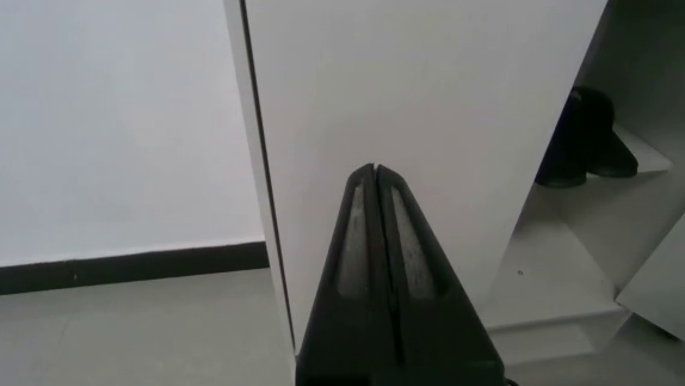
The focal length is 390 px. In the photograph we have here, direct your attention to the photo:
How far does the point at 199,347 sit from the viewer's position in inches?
26.93

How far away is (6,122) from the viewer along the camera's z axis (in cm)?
55.7

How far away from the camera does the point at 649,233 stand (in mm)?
536

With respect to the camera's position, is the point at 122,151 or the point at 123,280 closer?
the point at 122,151

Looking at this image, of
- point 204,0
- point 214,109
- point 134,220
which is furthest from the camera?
point 134,220

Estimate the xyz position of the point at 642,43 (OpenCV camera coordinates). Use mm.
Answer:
(411, -204, 531)

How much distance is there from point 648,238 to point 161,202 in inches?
29.65

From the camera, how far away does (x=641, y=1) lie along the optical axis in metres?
0.525

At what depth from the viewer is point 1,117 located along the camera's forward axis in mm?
551

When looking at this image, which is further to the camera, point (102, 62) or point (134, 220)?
point (134, 220)

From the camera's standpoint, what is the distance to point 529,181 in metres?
0.367

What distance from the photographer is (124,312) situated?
72.8 centimetres

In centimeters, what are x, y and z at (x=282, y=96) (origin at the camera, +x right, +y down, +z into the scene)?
(-4.1, -6.5, 26.5)

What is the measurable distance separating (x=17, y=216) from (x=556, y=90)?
0.810 meters

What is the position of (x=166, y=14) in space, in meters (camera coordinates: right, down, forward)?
(-0.224, -0.226, 0.496)

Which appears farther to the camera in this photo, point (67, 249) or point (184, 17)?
point (67, 249)

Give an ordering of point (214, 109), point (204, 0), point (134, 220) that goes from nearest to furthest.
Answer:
point (204, 0), point (214, 109), point (134, 220)

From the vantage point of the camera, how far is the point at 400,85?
278mm

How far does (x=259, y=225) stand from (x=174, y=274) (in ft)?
0.667

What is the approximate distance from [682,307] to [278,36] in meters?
0.618

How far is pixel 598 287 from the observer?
0.612 metres

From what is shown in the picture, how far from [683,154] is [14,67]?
86.4cm

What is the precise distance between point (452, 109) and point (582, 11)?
10.6 centimetres
